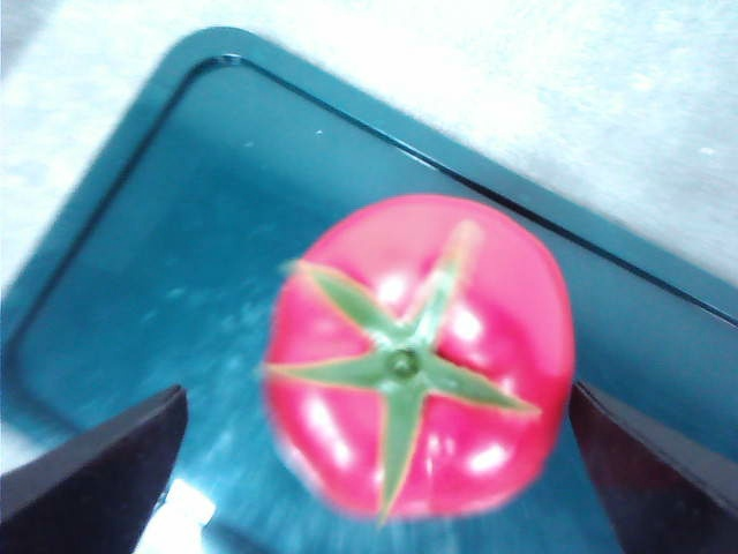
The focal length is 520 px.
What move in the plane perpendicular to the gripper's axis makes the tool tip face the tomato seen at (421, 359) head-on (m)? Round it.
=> 0.01 metres to the right and 0.02 metres up
